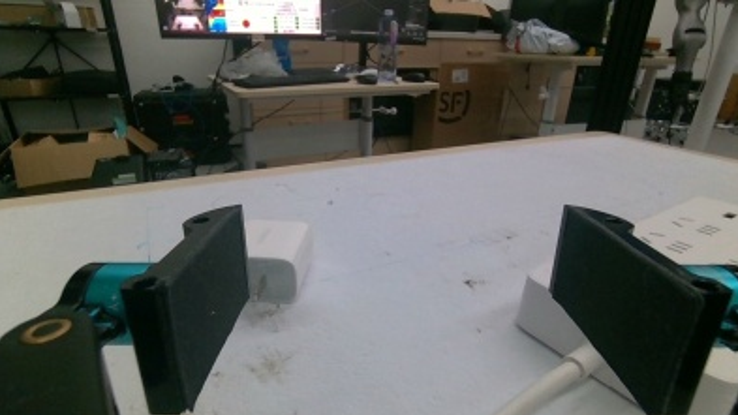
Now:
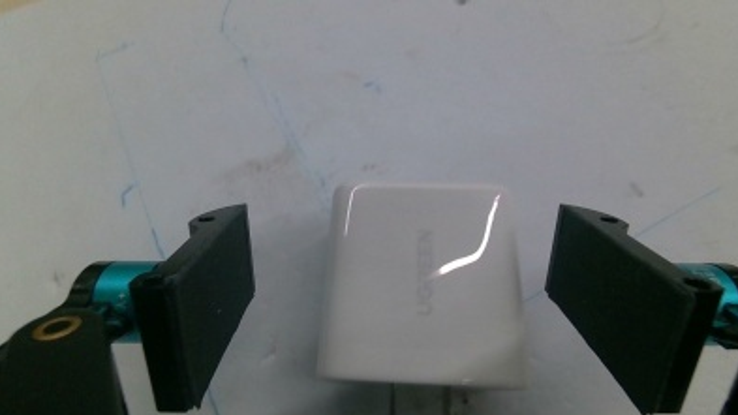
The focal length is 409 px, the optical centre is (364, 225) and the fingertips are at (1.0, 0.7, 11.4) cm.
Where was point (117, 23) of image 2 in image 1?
[162, 200]
